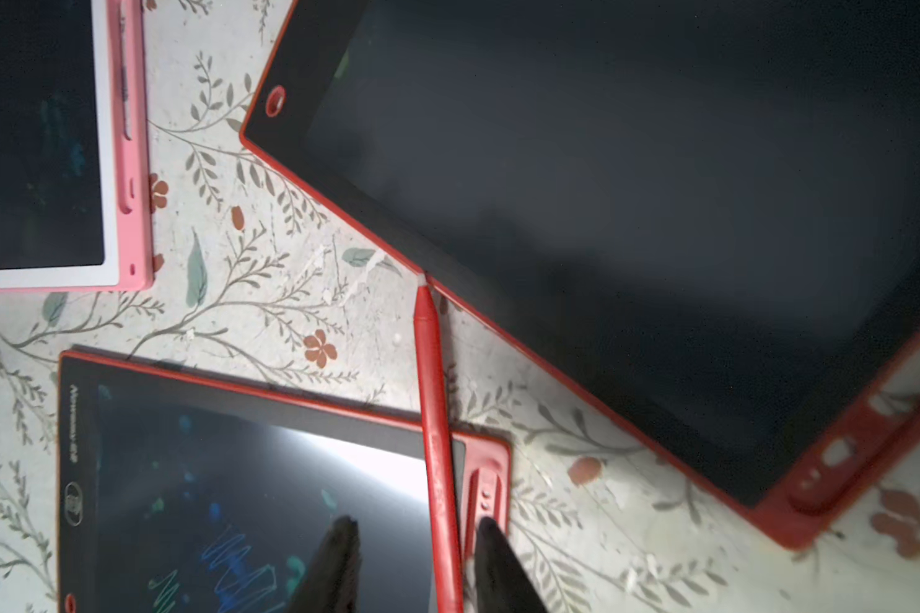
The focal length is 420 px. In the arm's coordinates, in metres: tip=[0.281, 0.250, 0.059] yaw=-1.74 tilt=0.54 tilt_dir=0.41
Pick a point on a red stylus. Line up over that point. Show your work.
Red stylus: at (438, 453)
Where the gripper would land: (465, 462)
Gap right in the image ~ -0.009 m
Gap up in the image ~ 0.003 m
Image right, in the arm's axes = (cos(yaw), sin(yaw)) = (cos(-1.74), sin(-1.74)) = (-0.168, -0.986)
Image up, in the arm's axes = (-sin(yaw), cos(yaw)) = (0.986, -0.168)
Move = gap right * image right + gap up * image up = -0.009 * (-0.168, -0.986) + 0.003 * (0.986, -0.168) = (0.004, 0.008) m
New position = tip + move = (0.281, 0.250) + (0.004, 0.008) = (0.285, 0.258) m
Distance to move = sqrt(0.004**2 + 0.008**2) = 0.009 m
Lined up before moving (within 0.02 m)? 0.009 < 0.02, so yes
